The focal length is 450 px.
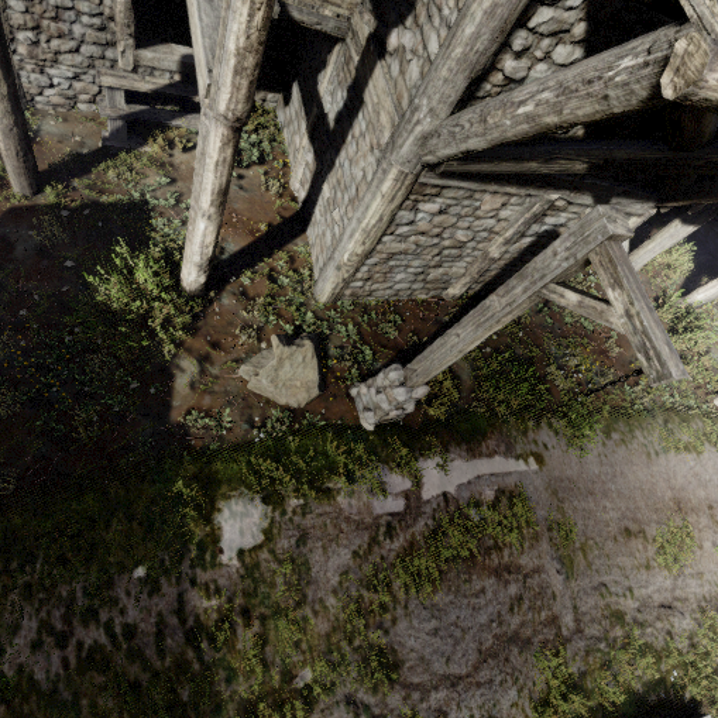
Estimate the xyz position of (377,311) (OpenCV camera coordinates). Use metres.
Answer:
(0.35, -0.90, 8.64)

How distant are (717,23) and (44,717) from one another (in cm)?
847

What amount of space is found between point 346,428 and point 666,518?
639cm

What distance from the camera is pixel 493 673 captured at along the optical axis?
6299 mm

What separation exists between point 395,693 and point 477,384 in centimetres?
514

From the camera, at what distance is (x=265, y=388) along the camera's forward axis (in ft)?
23.4

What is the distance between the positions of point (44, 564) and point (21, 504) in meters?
0.86

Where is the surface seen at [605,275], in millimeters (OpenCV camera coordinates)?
(2062, -688, 3820)

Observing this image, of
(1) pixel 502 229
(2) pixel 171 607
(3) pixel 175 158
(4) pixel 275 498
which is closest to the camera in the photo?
(2) pixel 171 607

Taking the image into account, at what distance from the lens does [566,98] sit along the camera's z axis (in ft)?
12.0

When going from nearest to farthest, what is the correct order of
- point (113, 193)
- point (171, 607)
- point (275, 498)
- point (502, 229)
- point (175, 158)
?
point (171, 607)
point (275, 498)
point (502, 229)
point (113, 193)
point (175, 158)

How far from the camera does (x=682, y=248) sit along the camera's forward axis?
11.8 m

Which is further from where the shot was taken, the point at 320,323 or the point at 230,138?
the point at 320,323

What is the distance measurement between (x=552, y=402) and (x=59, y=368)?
863 centimetres

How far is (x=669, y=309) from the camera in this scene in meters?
11.4

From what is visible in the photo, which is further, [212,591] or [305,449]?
[305,449]

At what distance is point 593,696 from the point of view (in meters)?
6.67

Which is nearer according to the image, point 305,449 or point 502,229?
point 305,449

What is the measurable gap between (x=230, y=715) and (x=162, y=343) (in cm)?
523

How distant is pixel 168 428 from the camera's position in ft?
22.1

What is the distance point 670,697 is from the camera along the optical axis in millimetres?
7083

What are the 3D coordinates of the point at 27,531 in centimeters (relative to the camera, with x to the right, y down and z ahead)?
(-423, 220, 564)

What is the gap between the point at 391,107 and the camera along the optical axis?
576 centimetres
